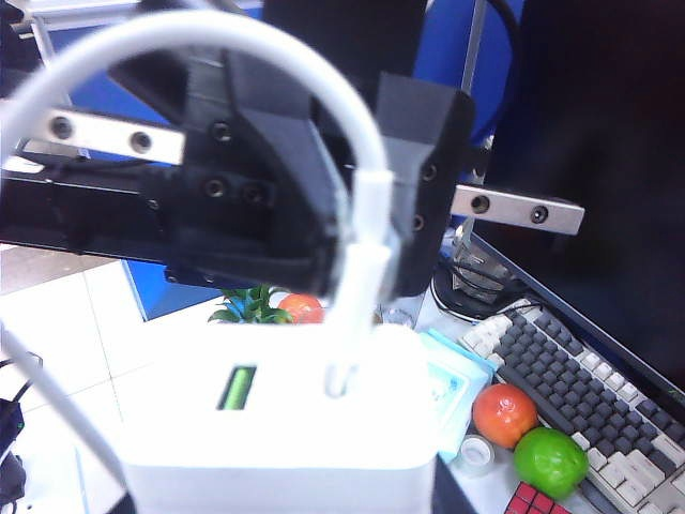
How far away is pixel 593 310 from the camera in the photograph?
54.6 centimetres

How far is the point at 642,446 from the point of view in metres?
0.590

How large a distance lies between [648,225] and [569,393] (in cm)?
28.7

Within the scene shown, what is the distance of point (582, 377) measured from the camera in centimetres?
66.2

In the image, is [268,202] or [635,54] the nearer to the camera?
[268,202]

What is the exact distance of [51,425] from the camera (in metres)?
0.648

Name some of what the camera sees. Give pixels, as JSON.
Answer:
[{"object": "port", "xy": [340, 377]}]

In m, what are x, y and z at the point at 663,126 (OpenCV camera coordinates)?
(0.263, -0.107, 0.408)

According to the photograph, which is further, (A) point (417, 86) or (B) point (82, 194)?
(B) point (82, 194)

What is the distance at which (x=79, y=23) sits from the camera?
0.518 meters

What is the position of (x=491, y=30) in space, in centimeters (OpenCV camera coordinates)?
(22.4, -35.1, 76.5)

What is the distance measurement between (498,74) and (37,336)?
181.9 centimetres

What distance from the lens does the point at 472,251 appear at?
2.543ft

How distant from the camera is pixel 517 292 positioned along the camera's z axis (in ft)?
2.540

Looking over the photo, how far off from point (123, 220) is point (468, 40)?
692mm

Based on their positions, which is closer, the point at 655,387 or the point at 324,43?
the point at 324,43

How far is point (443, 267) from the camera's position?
84.4cm

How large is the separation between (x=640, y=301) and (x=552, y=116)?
0.676 feet
